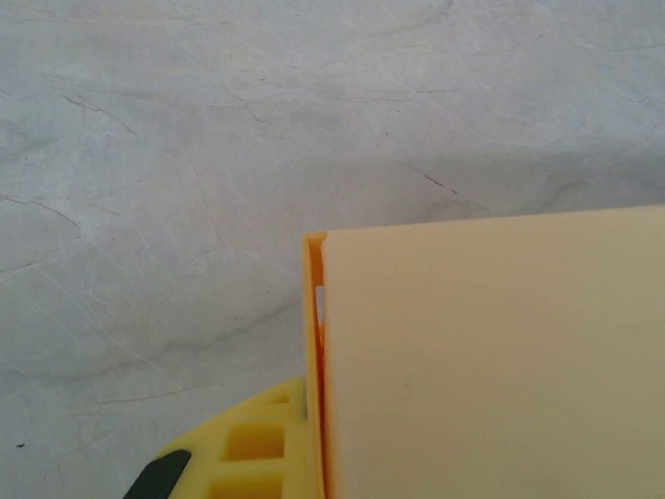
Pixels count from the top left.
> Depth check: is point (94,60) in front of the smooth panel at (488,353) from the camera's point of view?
No
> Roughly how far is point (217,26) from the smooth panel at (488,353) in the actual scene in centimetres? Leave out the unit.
24.6
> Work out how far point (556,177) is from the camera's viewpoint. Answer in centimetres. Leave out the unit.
19.0
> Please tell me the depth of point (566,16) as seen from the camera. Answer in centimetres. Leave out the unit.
24.4
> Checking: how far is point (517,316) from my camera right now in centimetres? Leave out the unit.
7.7
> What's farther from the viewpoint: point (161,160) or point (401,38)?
point (401,38)
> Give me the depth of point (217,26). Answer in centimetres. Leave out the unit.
24.1
